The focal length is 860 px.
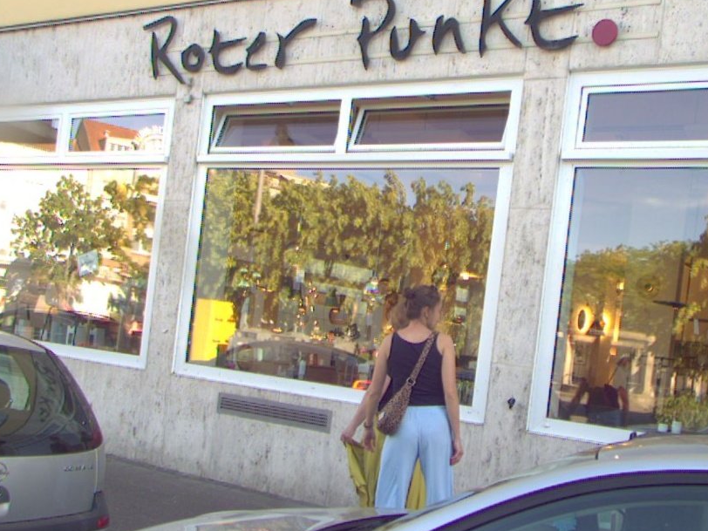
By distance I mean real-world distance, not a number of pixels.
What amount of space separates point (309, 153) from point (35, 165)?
3.60 m

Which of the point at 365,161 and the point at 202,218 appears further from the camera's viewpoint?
the point at 202,218

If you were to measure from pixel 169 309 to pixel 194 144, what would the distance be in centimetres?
154

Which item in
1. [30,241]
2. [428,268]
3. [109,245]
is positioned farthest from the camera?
[109,245]

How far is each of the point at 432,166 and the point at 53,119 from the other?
15.5 feet

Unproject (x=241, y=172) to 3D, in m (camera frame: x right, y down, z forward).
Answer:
(-1.06, -0.84, 8.37)

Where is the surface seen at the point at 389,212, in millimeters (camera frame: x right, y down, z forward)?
(693, -967, 16845)

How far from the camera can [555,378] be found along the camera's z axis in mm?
6334

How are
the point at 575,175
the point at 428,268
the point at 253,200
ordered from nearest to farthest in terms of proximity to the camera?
the point at 575,175, the point at 428,268, the point at 253,200

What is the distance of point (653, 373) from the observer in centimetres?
1107

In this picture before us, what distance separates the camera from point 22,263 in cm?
1105

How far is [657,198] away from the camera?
11418 mm

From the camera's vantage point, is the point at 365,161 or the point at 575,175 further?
the point at 365,161

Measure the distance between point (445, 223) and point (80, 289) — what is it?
5.39 meters

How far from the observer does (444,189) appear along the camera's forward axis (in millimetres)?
12657

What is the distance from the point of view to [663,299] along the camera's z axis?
36.6 feet

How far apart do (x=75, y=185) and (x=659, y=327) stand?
7.92 meters

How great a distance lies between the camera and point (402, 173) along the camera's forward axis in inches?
297

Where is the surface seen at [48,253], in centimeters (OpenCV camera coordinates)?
(-396, -13, 1135)

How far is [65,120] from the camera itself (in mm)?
9567

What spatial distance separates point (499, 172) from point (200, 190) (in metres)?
3.14

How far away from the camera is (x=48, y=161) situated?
956 centimetres

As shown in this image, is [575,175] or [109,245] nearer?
[575,175]
